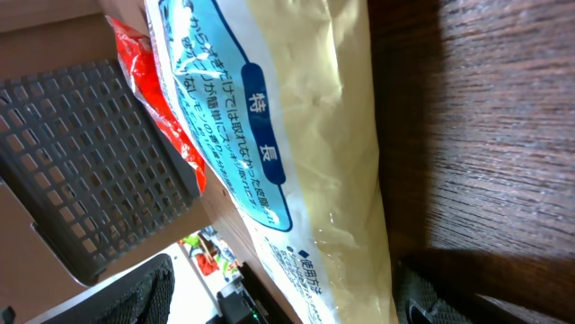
Your fingertips get to the packet located at (x=264, y=61) if you move the hand four millimetres left, sixty-five millimetres up and eleven millimetres back.
